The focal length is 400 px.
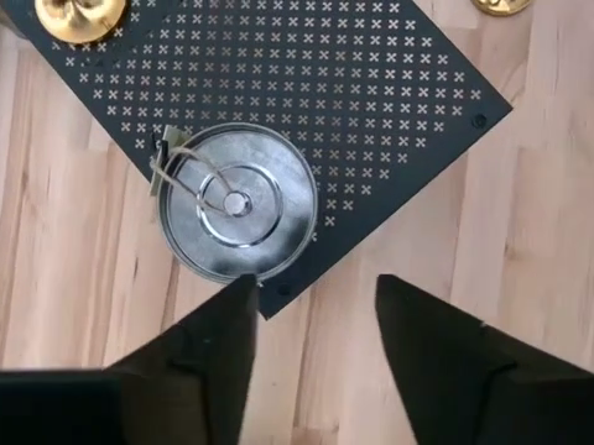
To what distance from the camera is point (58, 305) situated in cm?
41.6

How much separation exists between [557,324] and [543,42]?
0.923 feet

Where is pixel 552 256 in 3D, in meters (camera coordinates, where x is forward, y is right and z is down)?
(0.402, 0.252, 0.034)

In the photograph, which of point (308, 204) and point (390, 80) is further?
point (390, 80)

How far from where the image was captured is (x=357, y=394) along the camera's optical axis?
1.323 feet

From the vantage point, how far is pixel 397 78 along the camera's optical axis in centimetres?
27.4

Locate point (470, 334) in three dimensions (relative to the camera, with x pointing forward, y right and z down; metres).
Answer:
(0.070, 0.030, 0.020)

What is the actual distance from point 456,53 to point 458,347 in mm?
259

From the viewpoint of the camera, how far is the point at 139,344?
412 mm

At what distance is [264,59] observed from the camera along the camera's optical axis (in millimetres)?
278

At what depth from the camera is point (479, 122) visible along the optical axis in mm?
271

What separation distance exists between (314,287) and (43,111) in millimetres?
348

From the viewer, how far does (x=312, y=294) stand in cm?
40.7

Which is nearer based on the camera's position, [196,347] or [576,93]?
[196,347]

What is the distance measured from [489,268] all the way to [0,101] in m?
0.548

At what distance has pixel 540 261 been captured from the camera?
1.318ft

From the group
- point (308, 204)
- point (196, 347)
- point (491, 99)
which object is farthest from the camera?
point (491, 99)

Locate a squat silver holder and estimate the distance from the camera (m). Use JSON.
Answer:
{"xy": [236, 203], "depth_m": 0.183}
